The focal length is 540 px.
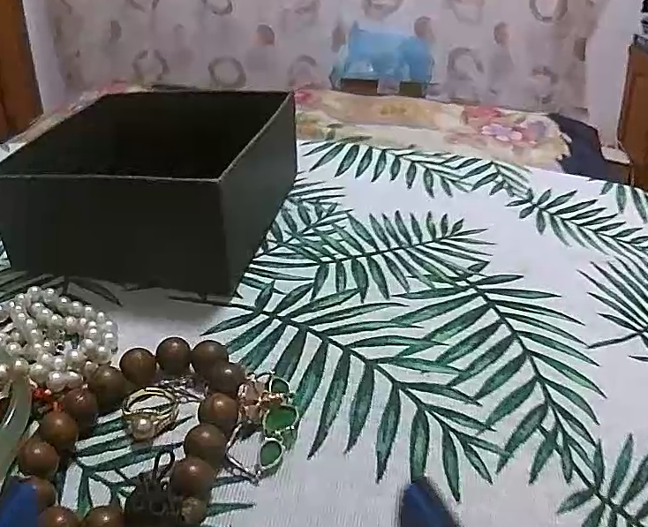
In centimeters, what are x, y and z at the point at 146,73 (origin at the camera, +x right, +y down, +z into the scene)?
(-71.5, -82.8, 213.4)

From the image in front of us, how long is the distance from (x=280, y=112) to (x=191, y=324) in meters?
0.12

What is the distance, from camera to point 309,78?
2.10 metres

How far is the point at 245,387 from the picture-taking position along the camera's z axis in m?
0.18

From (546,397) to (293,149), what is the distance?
20.0cm

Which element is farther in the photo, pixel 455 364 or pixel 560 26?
pixel 560 26

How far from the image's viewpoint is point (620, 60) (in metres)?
1.85

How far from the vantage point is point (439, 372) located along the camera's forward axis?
20.2 centimetres

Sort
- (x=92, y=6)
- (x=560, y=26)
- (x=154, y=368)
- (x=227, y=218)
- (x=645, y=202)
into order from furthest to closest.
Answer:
(x=92, y=6), (x=560, y=26), (x=645, y=202), (x=227, y=218), (x=154, y=368)

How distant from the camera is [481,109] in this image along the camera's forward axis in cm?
142.5

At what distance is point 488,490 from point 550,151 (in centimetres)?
123.3

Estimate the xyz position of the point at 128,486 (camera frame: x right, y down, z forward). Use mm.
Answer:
(-61, 70, 154)

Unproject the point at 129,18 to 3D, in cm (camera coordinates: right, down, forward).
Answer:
(-75.0, -104.7, 200.6)

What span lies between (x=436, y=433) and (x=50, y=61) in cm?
251.3

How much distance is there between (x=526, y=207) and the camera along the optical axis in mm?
321

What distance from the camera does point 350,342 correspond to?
0.21m

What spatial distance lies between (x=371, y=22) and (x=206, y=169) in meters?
1.87

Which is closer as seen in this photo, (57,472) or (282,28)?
(57,472)

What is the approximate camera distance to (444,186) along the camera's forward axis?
0.34 m

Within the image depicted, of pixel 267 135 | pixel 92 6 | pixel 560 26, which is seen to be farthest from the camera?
pixel 92 6

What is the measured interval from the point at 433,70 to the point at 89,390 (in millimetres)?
2059

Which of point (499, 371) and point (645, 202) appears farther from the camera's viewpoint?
point (645, 202)

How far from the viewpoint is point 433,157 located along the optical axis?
37.1 centimetres
